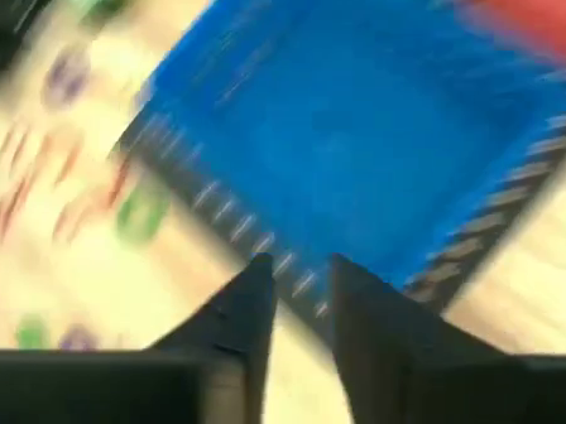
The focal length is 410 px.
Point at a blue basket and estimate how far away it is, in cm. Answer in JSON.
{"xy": [351, 129], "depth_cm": 22.2}
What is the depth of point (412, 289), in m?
0.20
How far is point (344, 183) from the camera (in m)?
0.22
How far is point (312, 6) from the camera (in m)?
0.24
